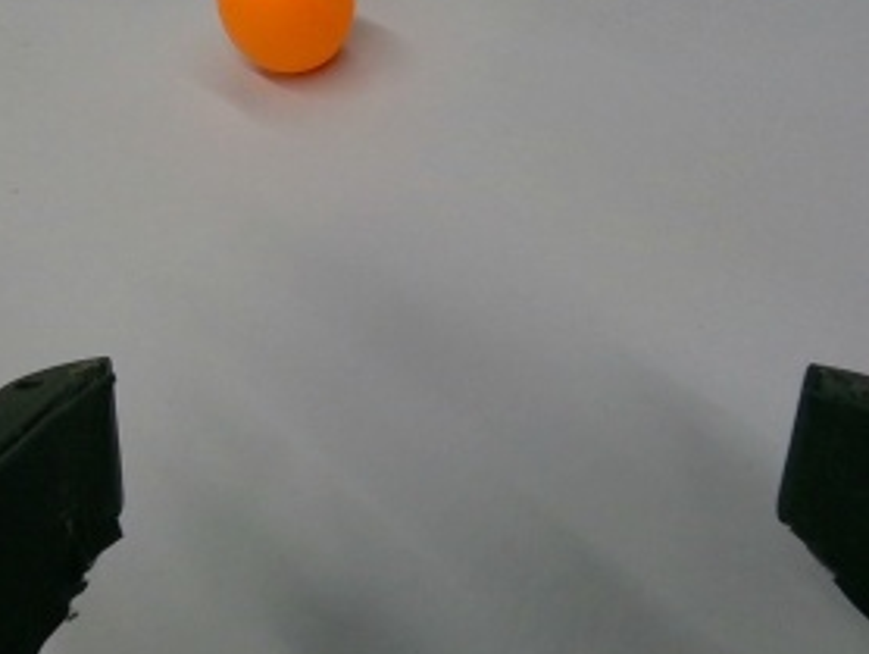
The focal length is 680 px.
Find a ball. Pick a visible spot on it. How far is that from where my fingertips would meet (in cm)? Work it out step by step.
Where the fingertips would meet: at (434, 368), depth ≈ 11.2 cm
Ball: at (286, 10), depth ≈ 18.6 cm
Ahead = object depth - fingertip depth = 18.6 - 11.2 = 7.4 cm
Right of the fingertips ≈ -3.5 cm
Down from the fingertips ≈ -9.3 cm
Distance = sqrt(ahead^2 + right^2 + down^2) = sqrt(7.4^2 + (-3.5)^2 + (-9.3)^2) = 12.4 cm
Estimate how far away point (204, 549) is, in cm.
12.8
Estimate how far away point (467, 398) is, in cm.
14.3
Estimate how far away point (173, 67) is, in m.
0.217
